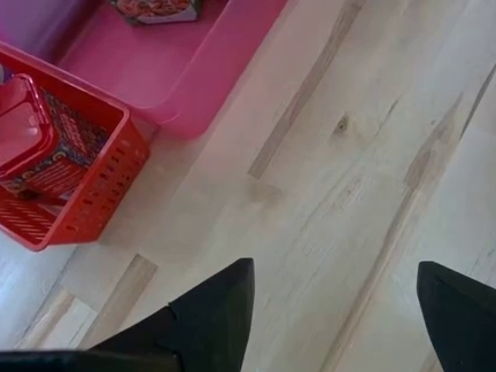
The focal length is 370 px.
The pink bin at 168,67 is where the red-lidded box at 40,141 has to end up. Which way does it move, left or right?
right
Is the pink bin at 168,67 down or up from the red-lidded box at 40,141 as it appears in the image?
up
